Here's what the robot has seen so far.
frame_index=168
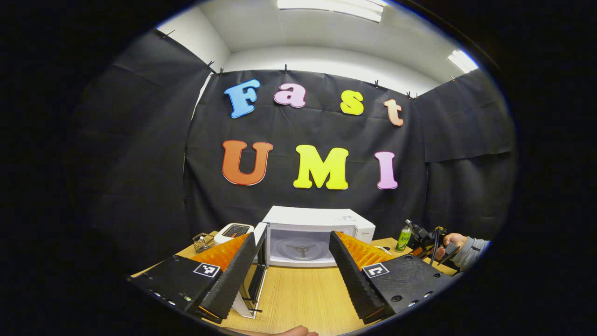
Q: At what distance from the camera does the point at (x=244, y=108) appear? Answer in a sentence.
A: The estimated depth of the point at (x=244, y=108) from the camera is 0.863 m.
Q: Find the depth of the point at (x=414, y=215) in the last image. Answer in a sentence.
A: The distance between the lens and the point at (x=414, y=215) in the last image is 0.825 m.
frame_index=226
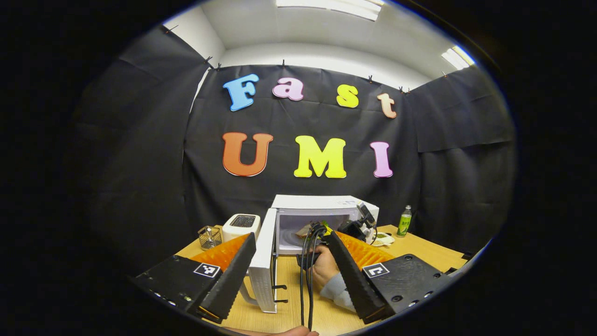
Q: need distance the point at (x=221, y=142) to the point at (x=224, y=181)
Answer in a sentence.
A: The straight-line distance between the point at (x=221, y=142) and the point at (x=224, y=181) is 0.269 m.
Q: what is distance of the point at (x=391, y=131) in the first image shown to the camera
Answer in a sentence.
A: The point at (x=391, y=131) in the first image shown is at a depth of 0.907 m.
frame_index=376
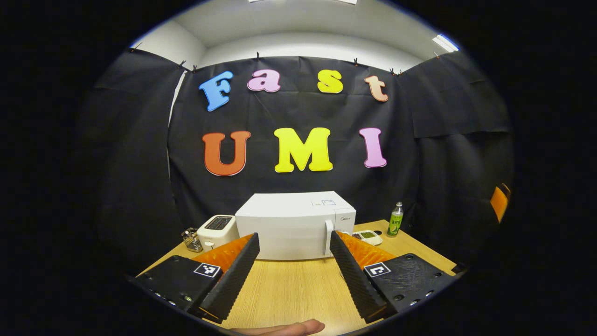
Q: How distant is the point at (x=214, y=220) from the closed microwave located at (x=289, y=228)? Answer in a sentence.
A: The point at (x=214, y=220) lies at a distance from the closed microwave located at (x=289, y=228) of about 0.335 m.
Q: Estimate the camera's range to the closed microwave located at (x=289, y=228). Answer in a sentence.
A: Seen from the camera, the closed microwave located at (x=289, y=228) lies at a depth of 0.437 m.
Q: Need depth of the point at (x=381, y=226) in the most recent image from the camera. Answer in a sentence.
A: The picture puts the point at (x=381, y=226) in the most recent image at a depth of 0.693 m.
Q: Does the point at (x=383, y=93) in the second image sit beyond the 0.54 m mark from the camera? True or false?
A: True.
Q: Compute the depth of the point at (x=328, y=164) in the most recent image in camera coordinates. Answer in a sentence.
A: From the lens, the point at (x=328, y=164) in the most recent image is about 0.873 m away.
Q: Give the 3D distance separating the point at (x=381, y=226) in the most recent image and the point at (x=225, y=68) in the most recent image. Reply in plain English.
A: Straight-line distance, the point at (x=381, y=226) in the most recent image to the point at (x=225, y=68) in the most recent image: 1.565 m.
